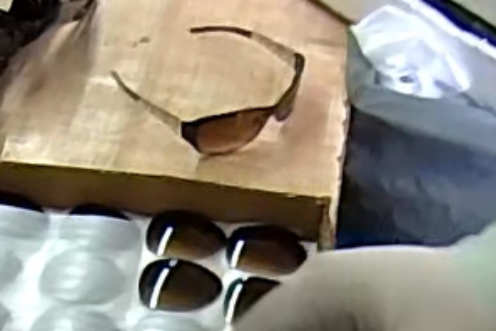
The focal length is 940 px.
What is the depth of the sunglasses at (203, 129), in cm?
86.7
